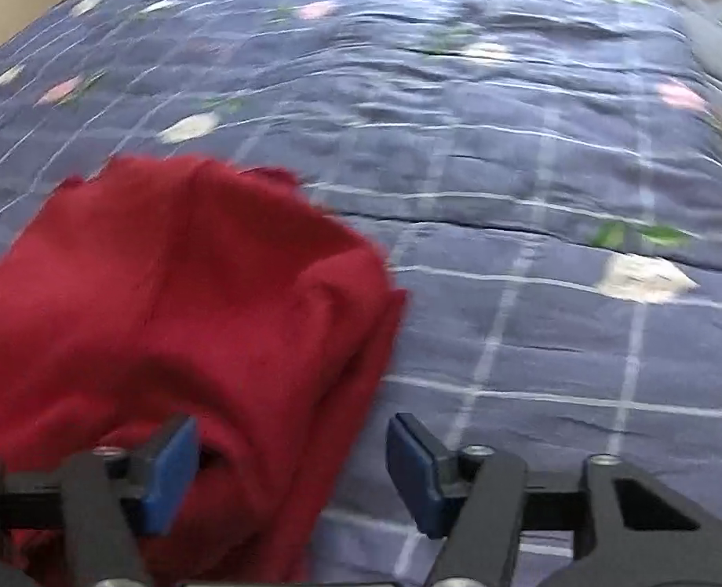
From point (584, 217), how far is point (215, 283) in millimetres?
216

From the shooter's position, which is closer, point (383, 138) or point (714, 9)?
point (383, 138)

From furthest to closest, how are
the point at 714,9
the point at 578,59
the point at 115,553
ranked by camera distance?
the point at 714,9, the point at 578,59, the point at 115,553

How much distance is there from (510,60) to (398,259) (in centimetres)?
26.2

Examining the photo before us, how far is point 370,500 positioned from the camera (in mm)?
233

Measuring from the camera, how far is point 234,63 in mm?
556

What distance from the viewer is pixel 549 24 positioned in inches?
20.23

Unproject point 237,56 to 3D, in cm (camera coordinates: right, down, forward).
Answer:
(-12.5, -25.0, 56.6)

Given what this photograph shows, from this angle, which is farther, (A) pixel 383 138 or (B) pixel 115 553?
(A) pixel 383 138

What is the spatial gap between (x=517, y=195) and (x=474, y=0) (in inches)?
13.48

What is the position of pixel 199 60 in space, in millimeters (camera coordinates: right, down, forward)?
(-168, -252, 573)

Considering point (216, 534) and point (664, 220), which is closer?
point (216, 534)

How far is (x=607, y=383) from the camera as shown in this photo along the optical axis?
0.253 m

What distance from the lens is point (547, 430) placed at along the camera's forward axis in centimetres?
24.3

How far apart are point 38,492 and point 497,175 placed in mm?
332

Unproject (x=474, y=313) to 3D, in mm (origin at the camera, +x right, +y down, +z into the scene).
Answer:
(58, 10, 292)

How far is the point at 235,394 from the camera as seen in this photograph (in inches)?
8.09

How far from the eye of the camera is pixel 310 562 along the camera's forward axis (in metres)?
0.215

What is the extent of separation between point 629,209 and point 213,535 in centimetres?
29.6

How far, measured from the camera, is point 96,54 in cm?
63.2

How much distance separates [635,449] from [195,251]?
22.3 cm

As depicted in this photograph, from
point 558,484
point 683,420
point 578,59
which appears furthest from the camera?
point 578,59

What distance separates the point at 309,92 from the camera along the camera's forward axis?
1.508 ft
